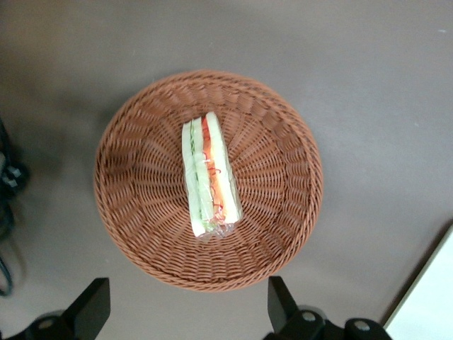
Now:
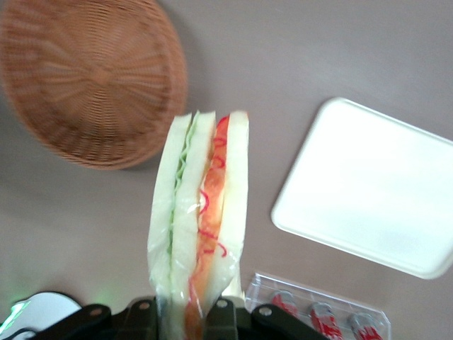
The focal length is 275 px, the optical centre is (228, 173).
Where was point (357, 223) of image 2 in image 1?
out of view
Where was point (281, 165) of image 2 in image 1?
[396, 281]
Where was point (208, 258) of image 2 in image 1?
moved
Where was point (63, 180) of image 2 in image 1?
[133, 288]
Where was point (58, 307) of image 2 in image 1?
out of view
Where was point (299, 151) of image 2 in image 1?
[419, 267]
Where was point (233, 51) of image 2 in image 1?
[361, 160]
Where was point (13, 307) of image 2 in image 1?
out of view
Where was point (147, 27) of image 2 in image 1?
[273, 134]
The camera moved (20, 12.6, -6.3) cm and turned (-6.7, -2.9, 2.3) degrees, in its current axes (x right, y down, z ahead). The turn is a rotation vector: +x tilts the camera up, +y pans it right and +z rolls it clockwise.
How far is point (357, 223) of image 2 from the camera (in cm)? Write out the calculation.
In image 1: out of view, so can't triangulate
Depth ≈ 53.2 cm
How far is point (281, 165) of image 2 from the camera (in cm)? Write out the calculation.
In image 1: (396, 281)
Lens distortion: small
Without the rotation = (396, 281) rotated by (6.7, 2.9, -2.3) degrees = (413, 241)
Parallax in x = 413 − 281 = 132 px
Pixels from centre = 413 − 228 = 185 px
Depth = (focal length × move right − pixels from centre × move ahead) / parallax = (275 × 20 − 185 × (-6.3)) / 132 = (5500 − (-1165.5)) / 132 = 6665.5 / 132 = 50.5 cm
